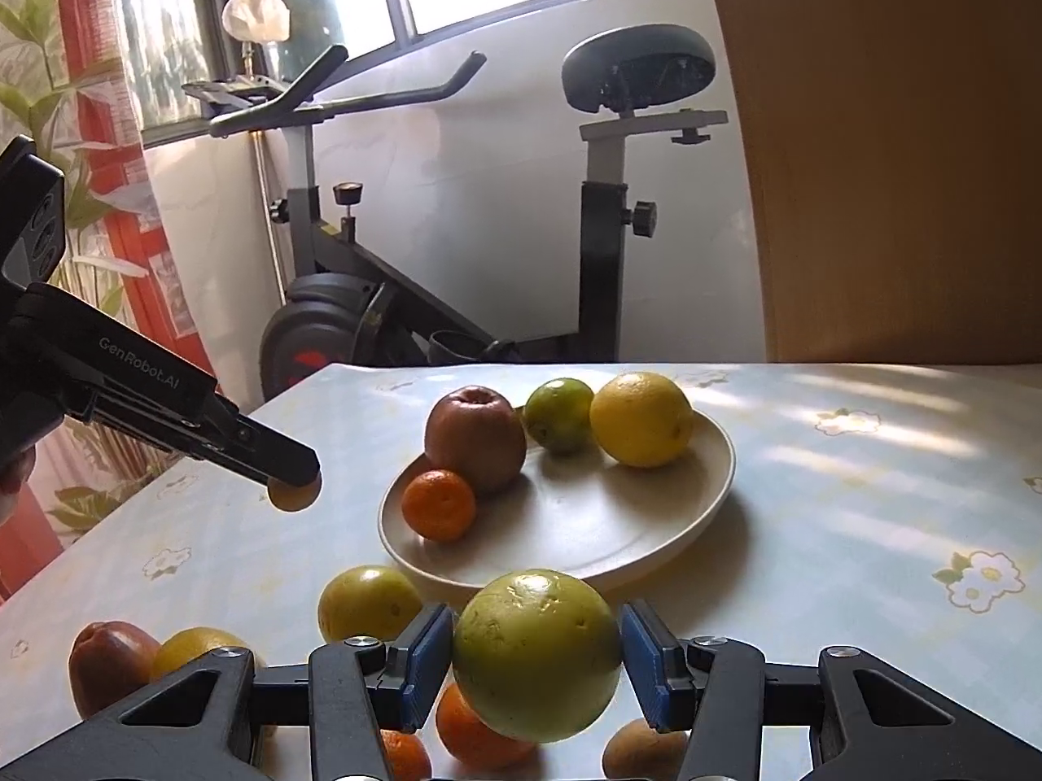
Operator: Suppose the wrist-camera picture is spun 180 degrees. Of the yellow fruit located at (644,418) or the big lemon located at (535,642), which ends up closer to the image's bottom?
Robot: the yellow fruit
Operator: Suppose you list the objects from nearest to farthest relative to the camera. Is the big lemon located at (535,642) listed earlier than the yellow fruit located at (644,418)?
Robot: yes
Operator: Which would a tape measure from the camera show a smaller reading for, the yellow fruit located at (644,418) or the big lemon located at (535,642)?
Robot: the big lemon
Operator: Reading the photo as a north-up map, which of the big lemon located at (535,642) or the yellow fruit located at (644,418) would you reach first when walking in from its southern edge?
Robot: the big lemon
